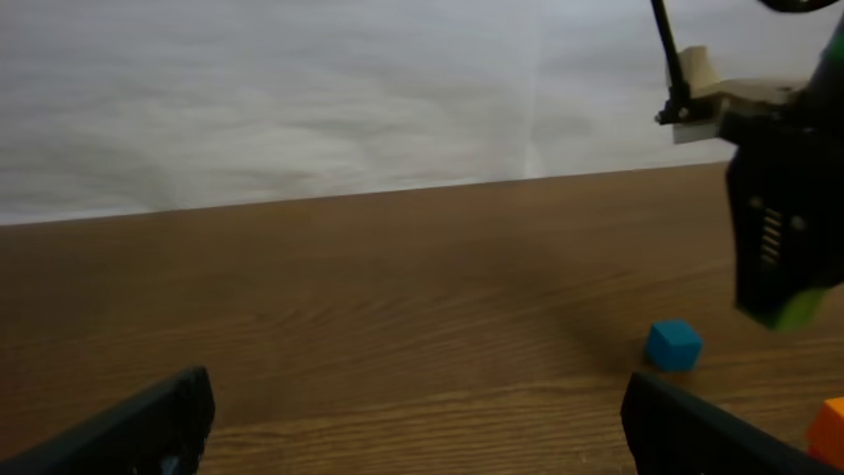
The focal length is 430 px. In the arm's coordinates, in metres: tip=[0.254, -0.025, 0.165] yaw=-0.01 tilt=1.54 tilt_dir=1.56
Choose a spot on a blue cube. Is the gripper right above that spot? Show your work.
Blue cube: at (675, 342)
Where the gripper would land: below the picture
Gap right in the picture ≈ 0.178 m
Gap up in the picture ≈ 0.182 m
Picture right, in the arm's axes = (cos(yaw), sin(yaw)) = (cos(-0.01), sin(-0.01)) = (1.000, -0.010)
Picture up, in the arm's axes = (-sin(yaw), cos(yaw)) = (0.010, 1.000)
Move = gap right * picture right + gap up * picture up = 0.178 * (1.000, -0.010) + 0.182 * (0.010, 1.000) = (0.180, 0.180) m
New position = tip + move = (0.254, -0.025) + (0.180, 0.180) = (0.434, 0.155) m
Distance to move = sqrt(0.180^2 + 0.180^2) = 0.255 m
Lined up (within 0.02 m)? 0.255 >= 0.02, so no
